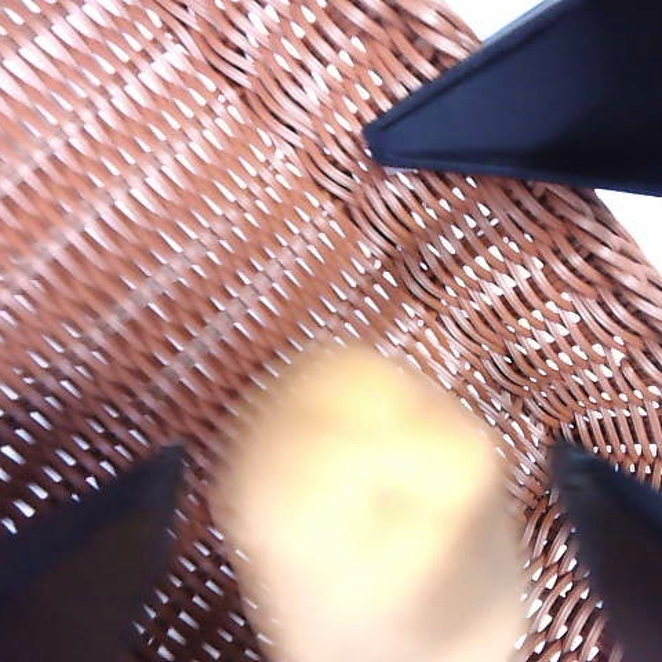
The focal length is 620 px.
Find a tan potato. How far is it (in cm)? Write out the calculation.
Location: (370, 523)
Edge pixels: (229, 505), (506, 505)
Apparent size = 506 − 229 = 277 px
Physical size ≈ 8.2 cm
Depth = focal length × physical size ÷ apparent size = 620 × 8.2 ÷ 277 = 18.4 cm
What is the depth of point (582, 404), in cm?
21.4
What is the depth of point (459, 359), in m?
0.212
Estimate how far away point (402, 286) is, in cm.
20.6
